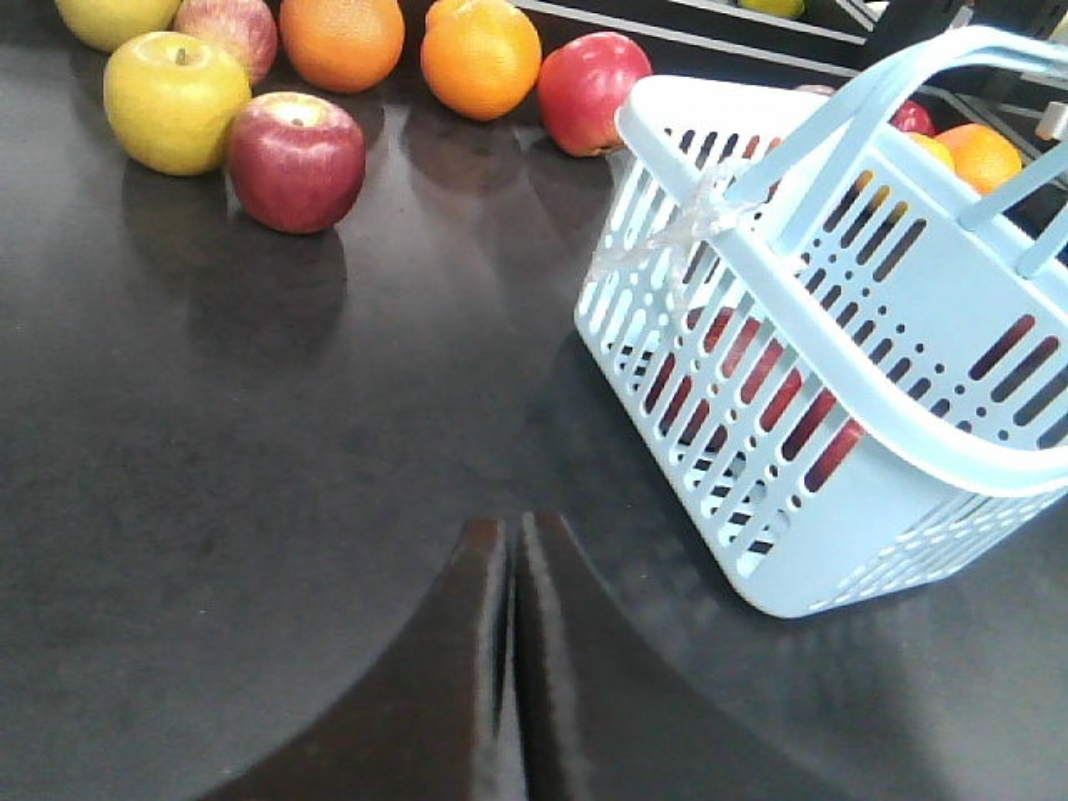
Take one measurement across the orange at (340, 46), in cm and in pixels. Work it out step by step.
True span ≈ 8.7 cm
Edge pixels: (284, 46), (401, 46)
Apparent span = 401 - 284 = 117 px
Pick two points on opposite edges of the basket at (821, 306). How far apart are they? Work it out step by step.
True span ≈ 22.9 cm
Edge pixels: (821, 97), (821, 609)
Apparent span = 609 - 97 = 512 px
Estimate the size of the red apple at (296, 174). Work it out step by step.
True span ≈ 8.2 cm
Edge pixels: (296, 92), (296, 232)
Apparent span = 232 - 92 = 140 px
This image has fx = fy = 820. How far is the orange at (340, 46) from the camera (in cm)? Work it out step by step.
Depth = focal length * true span / apparent span = 820 * 8.7 / 117 = 61.0 cm
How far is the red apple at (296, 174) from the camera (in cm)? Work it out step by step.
Depth = focal length * true span / apparent span = 820 * 8.2 / 140 = 48.0 cm
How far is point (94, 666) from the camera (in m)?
0.294
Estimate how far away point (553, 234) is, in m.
0.603
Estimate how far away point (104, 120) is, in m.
0.538
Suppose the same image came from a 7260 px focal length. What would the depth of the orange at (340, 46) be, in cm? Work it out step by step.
Depth = focal length * true span / apparent span = 7260 * 8.7 / 117 = 539.8 cm
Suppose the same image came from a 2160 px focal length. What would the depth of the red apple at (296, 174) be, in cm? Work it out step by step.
Depth = focal length * true span / apparent span = 2160 * 8.2 / 140 = 126.5 cm
